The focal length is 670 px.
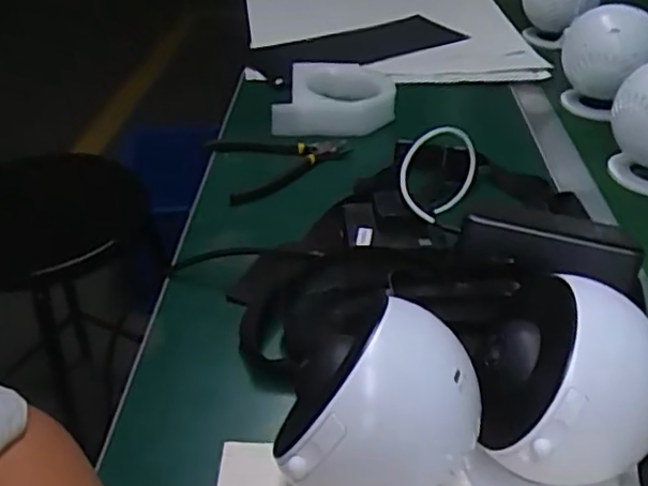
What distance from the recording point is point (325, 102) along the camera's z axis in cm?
73.6

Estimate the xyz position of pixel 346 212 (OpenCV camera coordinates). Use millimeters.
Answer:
(19, -25, 553)

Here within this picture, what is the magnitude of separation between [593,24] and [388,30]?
34.9cm

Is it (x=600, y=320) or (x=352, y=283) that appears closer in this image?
(x=600, y=320)

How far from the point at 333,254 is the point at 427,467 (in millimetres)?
238

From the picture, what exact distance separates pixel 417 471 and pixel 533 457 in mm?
60

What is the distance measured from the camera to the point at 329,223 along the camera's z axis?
558 mm

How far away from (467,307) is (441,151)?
0.770 ft

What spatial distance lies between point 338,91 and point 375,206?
9.60 inches

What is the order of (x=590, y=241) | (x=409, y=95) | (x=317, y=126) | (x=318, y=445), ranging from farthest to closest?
(x=409, y=95) → (x=317, y=126) → (x=590, y=241) → (x=318, y=445)

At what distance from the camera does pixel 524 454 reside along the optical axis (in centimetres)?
32.3

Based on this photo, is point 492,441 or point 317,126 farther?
point 317,126

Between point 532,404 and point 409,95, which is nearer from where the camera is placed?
point 532,404

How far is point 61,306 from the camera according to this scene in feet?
1.67

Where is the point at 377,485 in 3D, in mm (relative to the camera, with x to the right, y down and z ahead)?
(25, 112, 309)

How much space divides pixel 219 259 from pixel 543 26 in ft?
2.25

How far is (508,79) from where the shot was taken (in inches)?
34.27

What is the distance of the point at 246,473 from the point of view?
38.6cm

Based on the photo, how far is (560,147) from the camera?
841 mm

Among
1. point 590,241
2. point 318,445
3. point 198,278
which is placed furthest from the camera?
point 198,278

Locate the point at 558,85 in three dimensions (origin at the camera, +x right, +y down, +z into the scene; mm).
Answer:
(299, -202, 854)

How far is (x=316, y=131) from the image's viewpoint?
0.74 metres

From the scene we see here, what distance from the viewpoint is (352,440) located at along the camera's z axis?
0.956ft
